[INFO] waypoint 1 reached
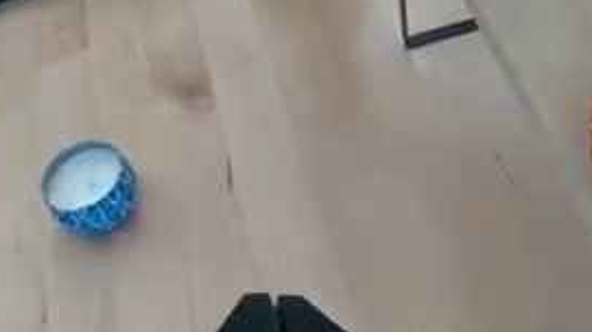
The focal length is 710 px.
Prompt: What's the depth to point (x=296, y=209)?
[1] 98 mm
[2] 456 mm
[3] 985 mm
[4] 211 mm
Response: [2] 456 mm

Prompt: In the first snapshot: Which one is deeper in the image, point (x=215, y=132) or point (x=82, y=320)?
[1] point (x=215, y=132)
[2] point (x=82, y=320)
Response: [1] point (x=215, y=132)

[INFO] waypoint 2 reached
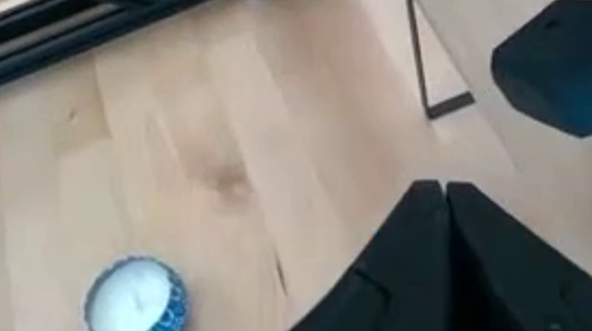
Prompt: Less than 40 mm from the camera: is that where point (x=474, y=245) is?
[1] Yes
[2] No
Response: [2] No

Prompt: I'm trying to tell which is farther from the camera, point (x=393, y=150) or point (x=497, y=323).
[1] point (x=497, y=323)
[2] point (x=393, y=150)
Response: [2] point (x=393, y=150)

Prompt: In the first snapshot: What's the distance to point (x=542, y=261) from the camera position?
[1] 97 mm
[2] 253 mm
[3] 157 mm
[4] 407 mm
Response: [4] 407 mm

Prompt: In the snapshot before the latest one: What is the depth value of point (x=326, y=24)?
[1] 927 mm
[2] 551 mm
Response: [2] 551 mm

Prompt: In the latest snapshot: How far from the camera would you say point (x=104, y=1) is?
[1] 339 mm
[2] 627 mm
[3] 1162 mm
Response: [2] 627 mm

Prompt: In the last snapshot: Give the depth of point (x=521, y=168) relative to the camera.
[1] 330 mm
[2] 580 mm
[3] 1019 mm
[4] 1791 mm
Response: [1] 330 mm

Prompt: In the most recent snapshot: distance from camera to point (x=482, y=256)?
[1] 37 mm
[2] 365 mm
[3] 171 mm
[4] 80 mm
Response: [4] 80 mm

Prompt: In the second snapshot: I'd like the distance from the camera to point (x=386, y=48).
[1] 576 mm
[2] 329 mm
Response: [1] 576 mm

